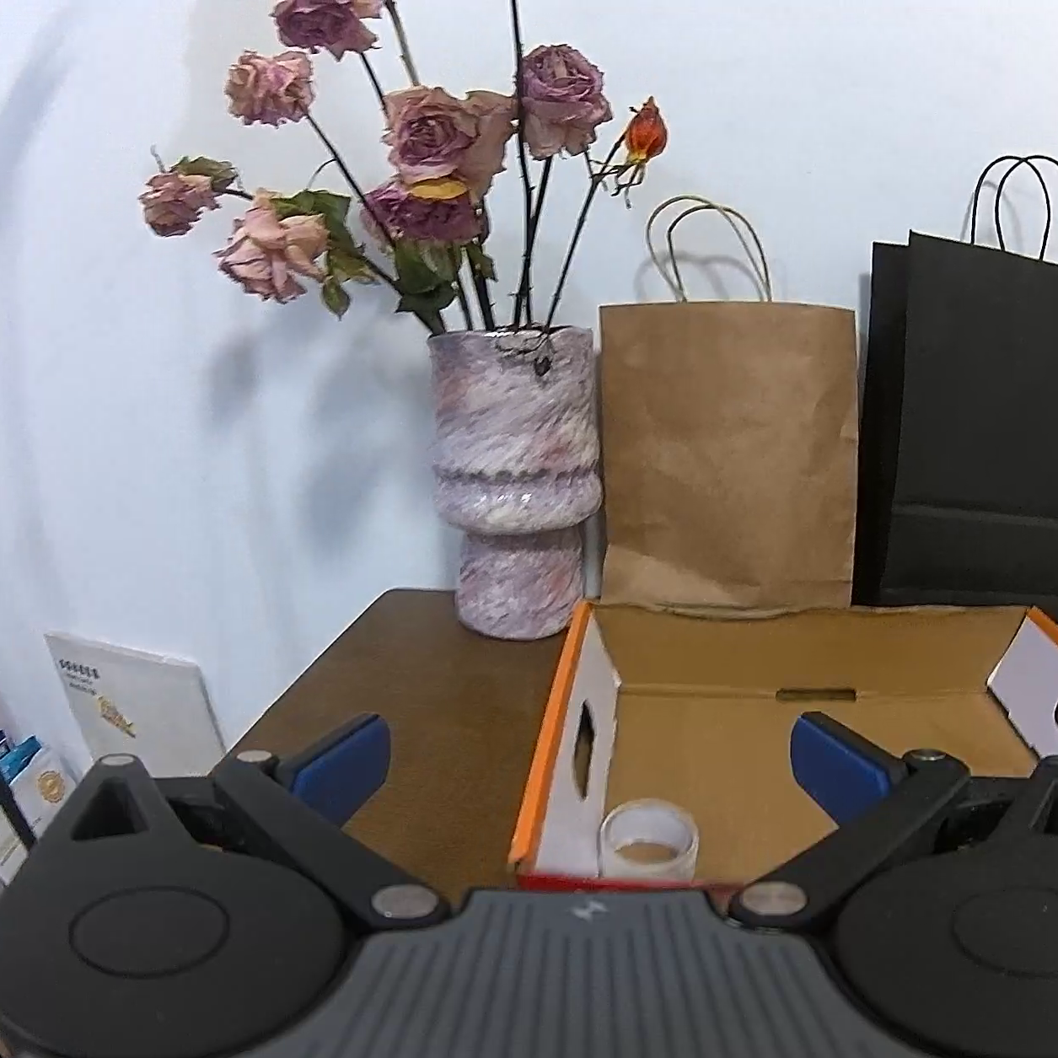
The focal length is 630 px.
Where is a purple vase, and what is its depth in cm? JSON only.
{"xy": [518, 439], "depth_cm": 43.0}
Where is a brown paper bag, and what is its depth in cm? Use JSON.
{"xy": [728, 405], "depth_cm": 46.1}
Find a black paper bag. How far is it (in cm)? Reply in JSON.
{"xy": [1014, 374], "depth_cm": 36.9}
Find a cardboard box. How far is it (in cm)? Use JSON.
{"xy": [681, 709], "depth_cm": 40.4}
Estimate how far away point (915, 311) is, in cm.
37.2
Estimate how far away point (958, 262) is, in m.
0.35
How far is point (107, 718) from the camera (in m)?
0.81
